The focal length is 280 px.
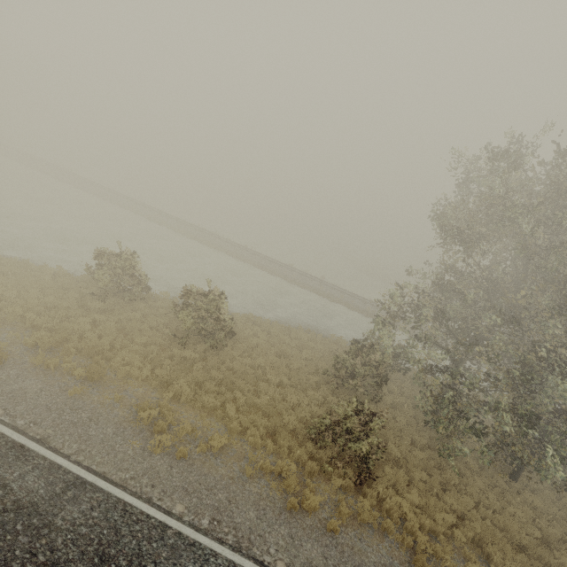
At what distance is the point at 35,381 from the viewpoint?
31.1ft

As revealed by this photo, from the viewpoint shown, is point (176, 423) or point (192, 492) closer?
point (192, 492)

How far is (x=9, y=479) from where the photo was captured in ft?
21.8

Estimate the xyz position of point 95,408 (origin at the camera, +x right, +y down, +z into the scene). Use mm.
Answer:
(-6205, 4132, 9344)

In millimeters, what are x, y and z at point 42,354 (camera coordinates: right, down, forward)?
(-8496, 2510, 9977)

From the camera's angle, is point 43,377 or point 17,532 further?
point 43,377

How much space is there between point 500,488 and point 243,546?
11.7 m

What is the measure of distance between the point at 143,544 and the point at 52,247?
20791mm

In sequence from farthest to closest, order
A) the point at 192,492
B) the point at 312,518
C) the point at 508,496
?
the point at 508,496
the point at 312,518
the point at 192,492

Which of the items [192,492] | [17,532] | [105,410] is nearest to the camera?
[17,532]

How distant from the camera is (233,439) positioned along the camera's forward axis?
33.6 feet

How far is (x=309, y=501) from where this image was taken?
8.59 meters

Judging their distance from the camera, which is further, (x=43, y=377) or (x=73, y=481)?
(x=43, y=377)

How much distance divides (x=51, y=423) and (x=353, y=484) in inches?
388

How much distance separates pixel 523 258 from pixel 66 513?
19547mm

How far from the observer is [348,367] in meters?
15.1

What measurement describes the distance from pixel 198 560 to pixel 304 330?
53.4ft

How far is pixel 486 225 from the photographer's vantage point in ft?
43.4

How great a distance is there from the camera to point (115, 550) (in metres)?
6.18

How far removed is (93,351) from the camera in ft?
37.7

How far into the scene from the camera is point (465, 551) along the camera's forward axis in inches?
368

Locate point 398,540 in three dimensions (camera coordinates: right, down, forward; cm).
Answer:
(361, 810, 892)
